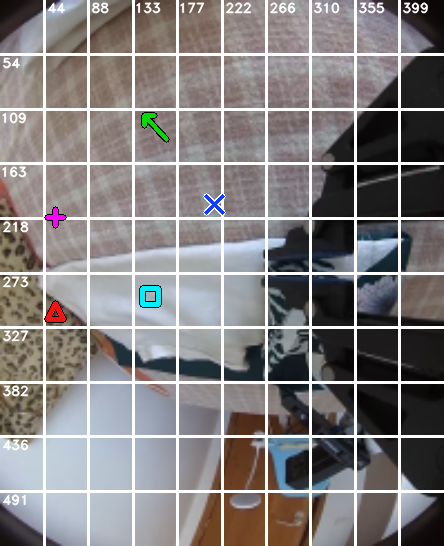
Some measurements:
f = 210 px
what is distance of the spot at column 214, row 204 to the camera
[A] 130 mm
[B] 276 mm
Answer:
A
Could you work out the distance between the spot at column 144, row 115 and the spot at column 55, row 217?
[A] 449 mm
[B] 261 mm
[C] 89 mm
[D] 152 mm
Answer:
D
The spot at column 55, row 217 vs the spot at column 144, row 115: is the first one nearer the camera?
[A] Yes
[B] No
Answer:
B
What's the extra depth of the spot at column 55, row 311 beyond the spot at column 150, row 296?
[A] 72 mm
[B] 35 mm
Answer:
A
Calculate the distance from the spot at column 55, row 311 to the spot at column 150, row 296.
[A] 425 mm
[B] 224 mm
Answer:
B
